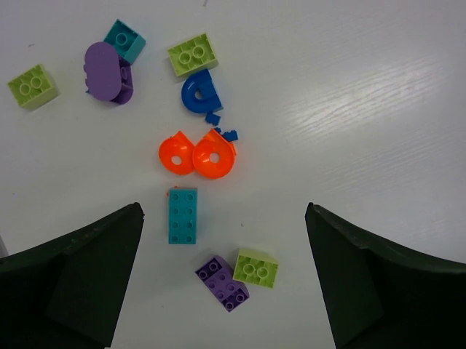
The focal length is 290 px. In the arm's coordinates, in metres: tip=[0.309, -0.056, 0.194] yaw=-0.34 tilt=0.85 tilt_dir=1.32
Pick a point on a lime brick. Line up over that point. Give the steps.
Lime brick: at (256, 268)
Going straight down, the gripper lands at: (244, 186)
Offset right in the picture ~ 0.014 m
Offset up in the picture ~ -0.093 m
Picture right, in the arm's axes = (cos(yaw), sin(yaw)) = (cos(-0.34), sin(-0.34)) = (0.943, -0.333)
Picture up, in the arm's axes = (-sin(yaw), cos(yaw)) = (0.333, 0.943)
Move = offset right * picture right + offset up * picture up = 0.014 * (0.943, -0.333) + (-0.093) * (0.333, 0.943) = (-0.018, -0.092) m
Goal = tip + move = (0.309, -0.056) + (-0.018, -0.092) = (0.291, -0.148) m
Length of the move = sqrt((-0.018)**2 + (-0.092)**2) = 0.094 m
Already lined up (within 0.02 m)? 0.094 >= 0.02, so no
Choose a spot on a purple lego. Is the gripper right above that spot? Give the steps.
Purple lego: at (109, 81)
Going straight down, the gripper lands at: (244, 186)
Offset right in the picture ~ -0.144 m
Offset up in the picture ~ 0.117 m
Picture right, in the arm's axes = (cos(yaw), sin(yaw)) = (cos(-0.34), sin(-0.34)) = (0.943, -0.333)
Picture up, in the arm's axes = (-sin(yaw), cos(yaw)) = (0.333, 0.943)
Move = offset right * picture right + offset up * picture up = -0.144 * (0.943, -0.333) + 0.117 * (0.333, 0.943) = (-0.097, 0.158) m
Goal = tip + move = (0.309, -0.056) + (-0.097, 0.158) = (0.212, 0.102) m
Length of the move = sqrt((-0.097)**2 + 0.158**2) = 0.185 m
Lined up (within 0.02 m)? 0.185 >= 0.02, so no
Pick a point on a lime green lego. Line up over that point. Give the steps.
Lime green lego: at (33, 89)
Going straight down, the gripper lands at: (244, 186)
Offset right in the picture ~ -0.244 m
Offset up in the picture ~ 0.115 m
Picture right, in the arm's axes = (cos(yaw), sin(yaw)) = (cos(-0.34), sin(-0.34)) = (0.943, -0.333)
Picture up, in the arm's axes = (-sin(yaw), cos(yaw)) = (0.333, 0.943)
Move = offset right * picture right + offset up * picture up = -0.244 * (0.943, -0.333) + 0.115 * (0.333, 0.943) = (-0.192, 0.190) m
Goal = tip + move = (0.309, -0.056) + (-0.192, 0.190) = (0.117, 0.134) m
Length of the move = sqrt((-0.192)**2 + 0.190**2) = 0.270 m
Already lined up (within 0.02 m)? 0.270 >= 0.02, so no
